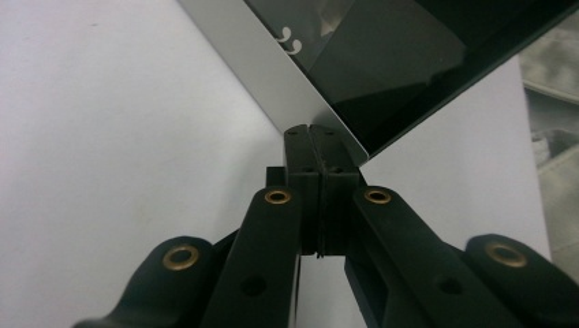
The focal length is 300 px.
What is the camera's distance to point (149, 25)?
12.3 cm

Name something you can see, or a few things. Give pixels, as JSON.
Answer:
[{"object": "dark glass", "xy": [383, 62]}]

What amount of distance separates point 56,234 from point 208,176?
0.165ft

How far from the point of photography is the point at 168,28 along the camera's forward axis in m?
0.12

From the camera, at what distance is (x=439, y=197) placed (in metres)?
0.13

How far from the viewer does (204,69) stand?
0.12 metres

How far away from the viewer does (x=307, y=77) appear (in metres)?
0.09

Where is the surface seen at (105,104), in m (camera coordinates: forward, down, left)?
(0.110, -0.022, 0.069)

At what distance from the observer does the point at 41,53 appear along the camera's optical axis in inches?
4.36

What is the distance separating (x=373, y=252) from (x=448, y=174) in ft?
0.28

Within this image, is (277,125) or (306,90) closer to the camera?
(306,90)

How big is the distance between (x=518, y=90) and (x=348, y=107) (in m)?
0.12

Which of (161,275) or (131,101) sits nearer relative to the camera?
(161,275)

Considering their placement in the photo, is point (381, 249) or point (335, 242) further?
point (335, 242)

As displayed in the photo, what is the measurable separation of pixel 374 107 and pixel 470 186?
0.08 metres

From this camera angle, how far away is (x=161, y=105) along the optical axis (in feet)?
0.37

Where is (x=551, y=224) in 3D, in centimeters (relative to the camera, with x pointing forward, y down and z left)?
(16.1, 3.3, -14.3)

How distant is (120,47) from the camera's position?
0.12m
